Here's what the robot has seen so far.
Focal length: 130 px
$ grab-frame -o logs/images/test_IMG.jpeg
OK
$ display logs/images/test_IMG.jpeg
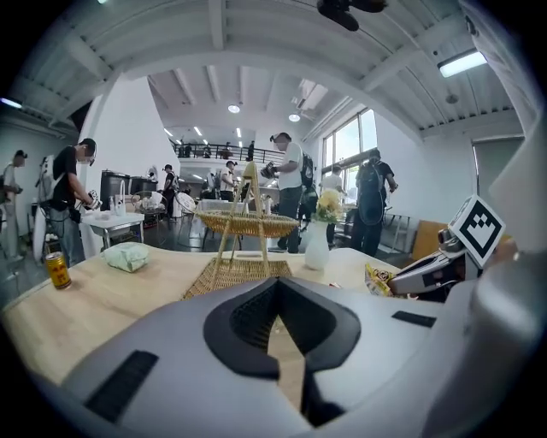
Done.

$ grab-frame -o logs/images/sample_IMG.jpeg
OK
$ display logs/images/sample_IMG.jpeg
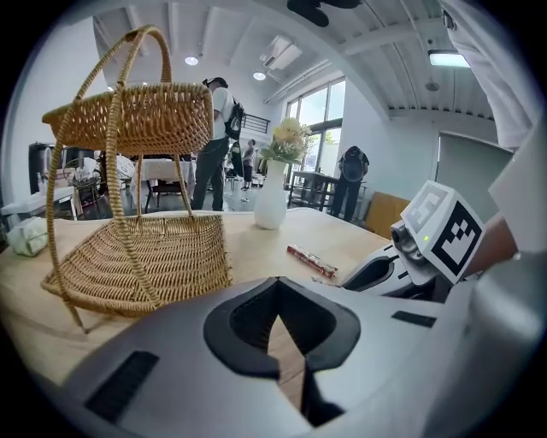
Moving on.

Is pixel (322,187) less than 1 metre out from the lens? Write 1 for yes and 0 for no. 0
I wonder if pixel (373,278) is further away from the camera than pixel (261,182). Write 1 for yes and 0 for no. 0
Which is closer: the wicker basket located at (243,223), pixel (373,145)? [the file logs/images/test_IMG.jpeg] The wicker basket located at (243,223).
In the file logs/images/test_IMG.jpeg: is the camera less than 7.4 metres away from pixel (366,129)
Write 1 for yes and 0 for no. 1
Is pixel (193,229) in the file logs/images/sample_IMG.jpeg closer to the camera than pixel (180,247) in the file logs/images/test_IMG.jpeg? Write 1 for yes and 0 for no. 1
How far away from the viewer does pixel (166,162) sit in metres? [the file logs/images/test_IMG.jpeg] 2.98 metres.
